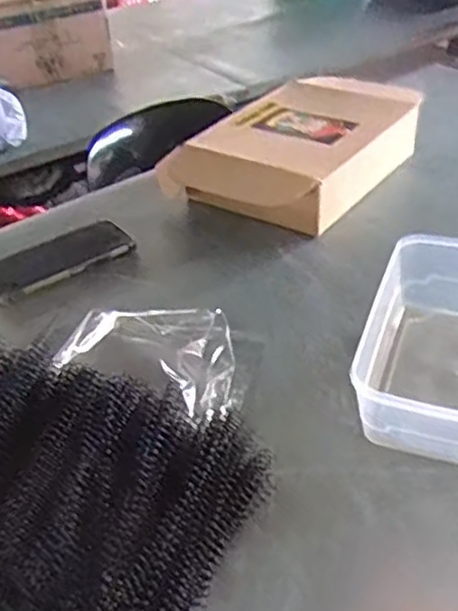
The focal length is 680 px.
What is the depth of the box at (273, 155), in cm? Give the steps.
Edges: (158, 182), (422, 94)
True size ≈ 37.5 cm
Size in the image = sqrt((422 - 158)^2 + (182 - 94)^2) = 278 px
Distance from the camera = focal length * true size / size in the image = 680 * 37.5 / 278 = 91.7 cm
